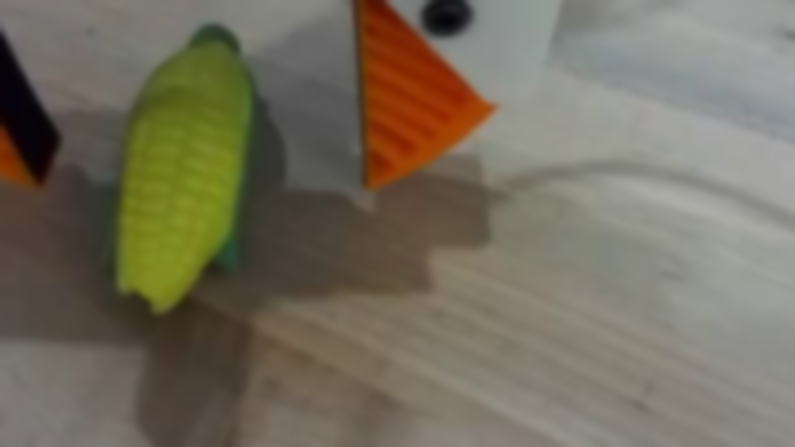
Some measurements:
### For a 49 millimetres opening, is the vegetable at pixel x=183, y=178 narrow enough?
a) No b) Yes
b

